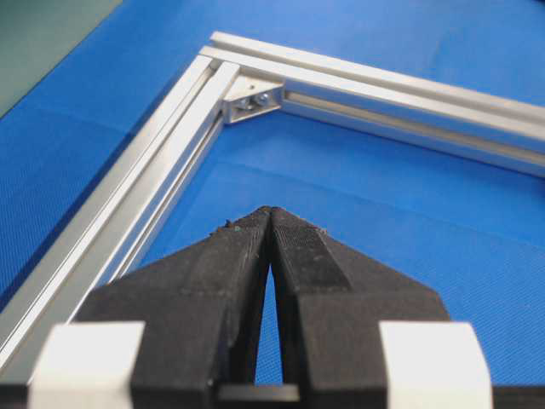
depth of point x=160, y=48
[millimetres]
The range from the camera to point x=160, y=48 is 390 mm.
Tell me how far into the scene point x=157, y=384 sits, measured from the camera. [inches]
The camera is separated from point x=157, y=384 by 2.4 in.
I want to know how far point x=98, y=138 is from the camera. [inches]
The distance between the lens and point x=98, y=138 is 12.8 in.
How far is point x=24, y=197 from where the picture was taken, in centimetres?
Along the camera's viewing axis, point x=24, y=197 is 29.4 cm out.
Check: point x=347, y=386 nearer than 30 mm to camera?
No.
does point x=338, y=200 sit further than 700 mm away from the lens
No.
